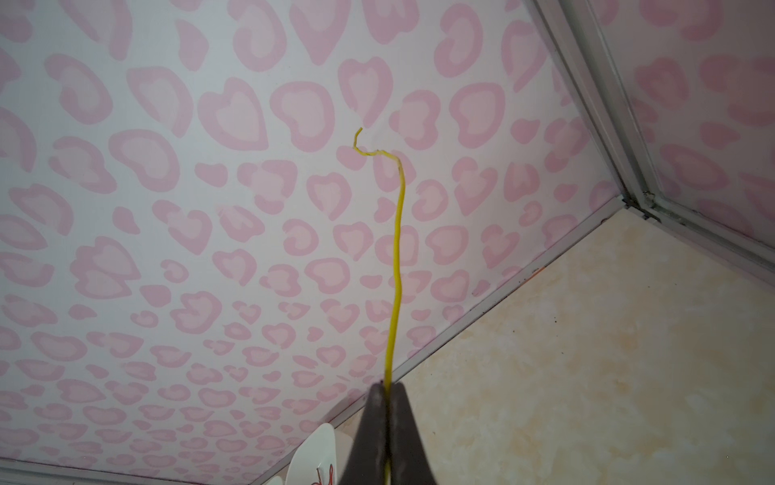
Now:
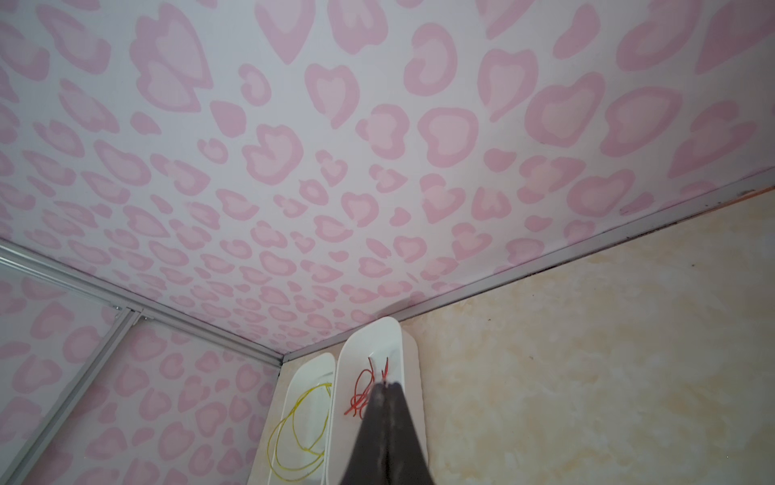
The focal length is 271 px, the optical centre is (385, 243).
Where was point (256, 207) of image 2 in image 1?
[188, 354]
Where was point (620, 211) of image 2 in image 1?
[473, 294]
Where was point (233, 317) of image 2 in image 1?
[179, 462]
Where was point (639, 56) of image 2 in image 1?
[427, 213]
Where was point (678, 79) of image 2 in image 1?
[456, 220]
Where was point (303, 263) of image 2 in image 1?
[241, 390]
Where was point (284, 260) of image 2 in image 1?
[222, 392]
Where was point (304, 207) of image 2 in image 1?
[231, 344]
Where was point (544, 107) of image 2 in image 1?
[386, 247]
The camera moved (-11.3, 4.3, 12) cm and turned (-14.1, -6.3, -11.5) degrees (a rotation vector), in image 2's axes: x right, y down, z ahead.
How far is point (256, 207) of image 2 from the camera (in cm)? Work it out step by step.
In image 1: (188, 354)
Lens distortion: small, but non-square pixels can throw off triangulation
Depth by eye ≈ 43.5 cm
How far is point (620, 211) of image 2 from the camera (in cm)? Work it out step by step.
In image 1: (473, 294)
Lens distortion: small
Without the rotation = (473, 294) rotated by (14.1, 6.3, 11.5) degrees = (499, 248)
Parallax in x = 499 - 620 = -121 px
Pixels from centre = 499 - 385 = 114 px
Depth = (focal length · move right - pixels from centre · move ahead) / parallax = (271 · (-11.3) - 114 · 12) / (-121) = (-3062.3 - 1368) / (-121) = -4430.3 / (-121) = 36.6 cm
